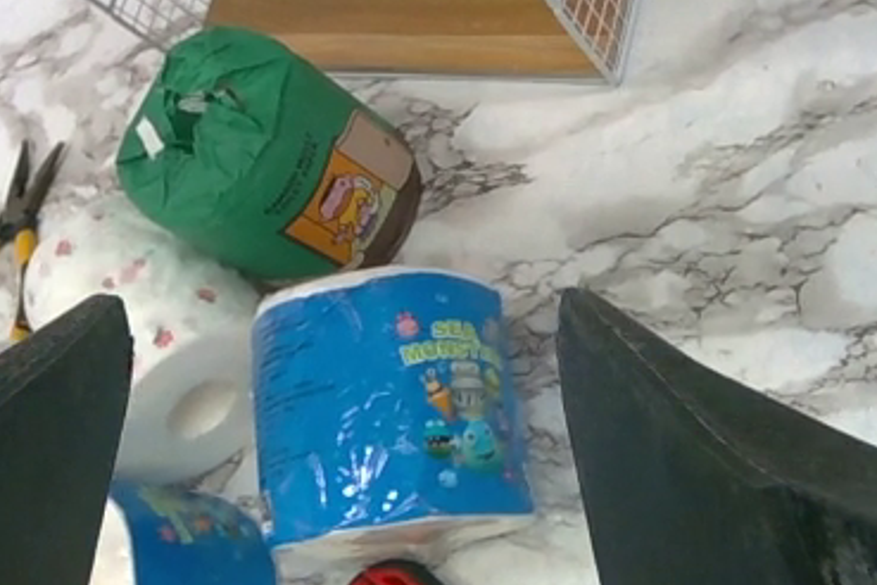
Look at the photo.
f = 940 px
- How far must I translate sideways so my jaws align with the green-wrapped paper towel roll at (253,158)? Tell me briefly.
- That's 4.6 centimeters left.
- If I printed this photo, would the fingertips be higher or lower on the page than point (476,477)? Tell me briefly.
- The fingertips are higher in the photo.
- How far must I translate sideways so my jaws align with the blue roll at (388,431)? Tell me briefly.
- That's 1.1 centimeters right.
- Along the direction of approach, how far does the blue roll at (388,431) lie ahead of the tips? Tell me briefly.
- Roughly 7.7 centimeters.
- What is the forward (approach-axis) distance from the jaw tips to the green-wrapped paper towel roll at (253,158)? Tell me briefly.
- Still 19.2 centimeters.
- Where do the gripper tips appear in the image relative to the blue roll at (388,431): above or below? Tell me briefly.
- In the image, the gripper tips are above the blue roll at (388,431).
